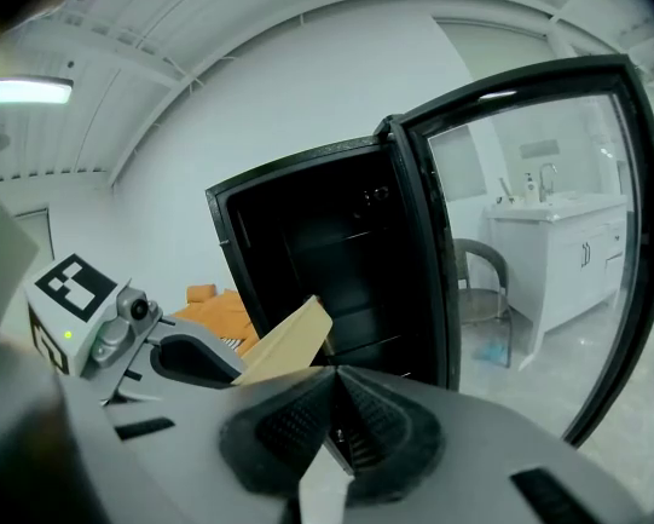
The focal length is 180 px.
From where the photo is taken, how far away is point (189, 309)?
1.484 m

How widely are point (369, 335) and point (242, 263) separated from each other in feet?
1.776

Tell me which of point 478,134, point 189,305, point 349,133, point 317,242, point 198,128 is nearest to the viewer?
point 478,134

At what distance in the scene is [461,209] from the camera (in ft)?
0.782

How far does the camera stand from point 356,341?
66.3cm

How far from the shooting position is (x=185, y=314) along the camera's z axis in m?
1.489

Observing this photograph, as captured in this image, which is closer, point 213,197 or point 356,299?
point 213,197

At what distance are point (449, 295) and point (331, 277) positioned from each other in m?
0.407

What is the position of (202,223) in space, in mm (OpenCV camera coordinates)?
(-1046, -339, 1375)

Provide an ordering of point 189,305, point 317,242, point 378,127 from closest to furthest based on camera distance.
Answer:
point 378,127, point 317,242, point 189,305

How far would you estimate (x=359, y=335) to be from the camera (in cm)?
65.8

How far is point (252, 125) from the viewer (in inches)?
43.92

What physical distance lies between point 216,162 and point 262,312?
4.778ft

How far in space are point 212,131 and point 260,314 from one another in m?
1.651

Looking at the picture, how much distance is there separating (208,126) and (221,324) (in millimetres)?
1613

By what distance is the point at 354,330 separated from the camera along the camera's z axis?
25.77 inches

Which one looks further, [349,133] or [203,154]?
[203,154]

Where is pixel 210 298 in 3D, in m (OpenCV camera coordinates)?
(-1.016, 0.301, 1.430)

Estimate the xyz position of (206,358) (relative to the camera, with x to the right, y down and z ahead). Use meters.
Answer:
(-0.111, 0.085, 0.135)

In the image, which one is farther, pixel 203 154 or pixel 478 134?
pixel 203 154

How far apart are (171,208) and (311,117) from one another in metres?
1.459

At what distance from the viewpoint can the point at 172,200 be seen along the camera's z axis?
138.5 centimetres

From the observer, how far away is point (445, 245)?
258 mm
